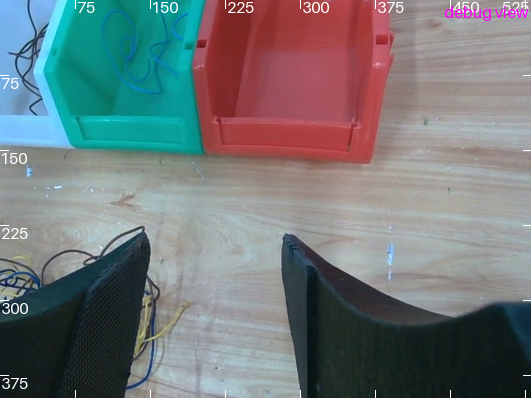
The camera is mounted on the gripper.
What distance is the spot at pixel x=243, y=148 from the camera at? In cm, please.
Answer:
25.9 cm
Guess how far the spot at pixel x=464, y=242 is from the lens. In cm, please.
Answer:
25.0 cm
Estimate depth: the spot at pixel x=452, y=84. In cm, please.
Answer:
28.3 cm
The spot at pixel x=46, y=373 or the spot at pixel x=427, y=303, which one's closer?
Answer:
the spot at pixel x=46, y=373
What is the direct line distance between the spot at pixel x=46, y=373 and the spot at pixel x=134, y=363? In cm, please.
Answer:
22.8 cm
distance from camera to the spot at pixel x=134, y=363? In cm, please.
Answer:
26.0 cm
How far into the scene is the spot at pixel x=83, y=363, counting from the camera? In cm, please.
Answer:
7.7 cm
